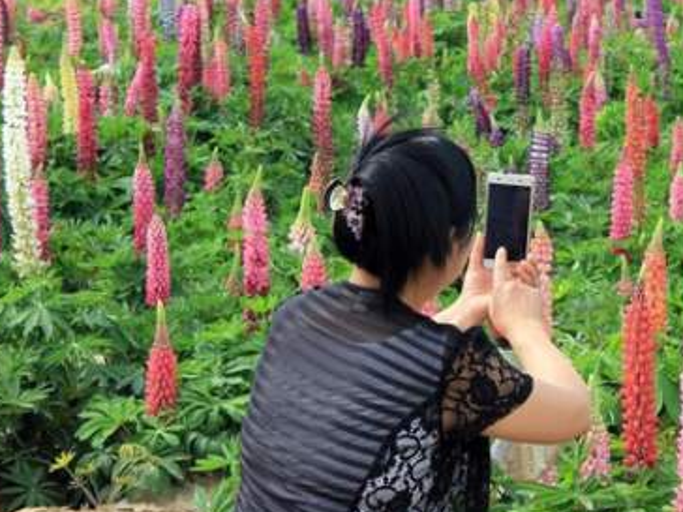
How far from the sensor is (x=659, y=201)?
26.5 feet

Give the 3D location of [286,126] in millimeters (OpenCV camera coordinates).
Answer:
(-342, -801, 9512)

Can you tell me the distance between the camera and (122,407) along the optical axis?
6034 millimetres

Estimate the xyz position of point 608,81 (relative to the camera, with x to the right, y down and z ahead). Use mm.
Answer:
(1845, -1205, 10518)

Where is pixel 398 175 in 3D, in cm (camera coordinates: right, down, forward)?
(12, -17, 326)

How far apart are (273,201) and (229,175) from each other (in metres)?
0.34

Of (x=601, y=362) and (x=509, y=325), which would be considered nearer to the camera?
(x=509, y=325)

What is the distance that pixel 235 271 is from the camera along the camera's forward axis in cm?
684

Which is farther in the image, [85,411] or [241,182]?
[241,182]

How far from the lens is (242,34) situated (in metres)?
10.9

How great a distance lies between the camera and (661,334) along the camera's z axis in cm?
559

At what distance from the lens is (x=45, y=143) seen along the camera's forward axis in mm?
8379

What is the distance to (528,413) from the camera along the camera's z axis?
3.30 metres

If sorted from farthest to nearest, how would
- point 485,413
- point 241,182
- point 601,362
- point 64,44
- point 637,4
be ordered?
point 637,4
point 64,44
point 241,182
point 601,362
point 485,413

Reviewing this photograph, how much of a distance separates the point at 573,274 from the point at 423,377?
3915 mm

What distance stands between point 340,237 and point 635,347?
153 centimetres

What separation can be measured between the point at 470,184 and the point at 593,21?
769 cm

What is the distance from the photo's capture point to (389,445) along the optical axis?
10.8 ft

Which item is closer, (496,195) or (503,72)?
(496,195)

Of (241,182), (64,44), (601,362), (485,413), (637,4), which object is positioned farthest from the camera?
(637,4)

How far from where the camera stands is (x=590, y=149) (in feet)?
29.6

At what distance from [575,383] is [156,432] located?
278 centimetres

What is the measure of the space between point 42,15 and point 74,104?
393cm
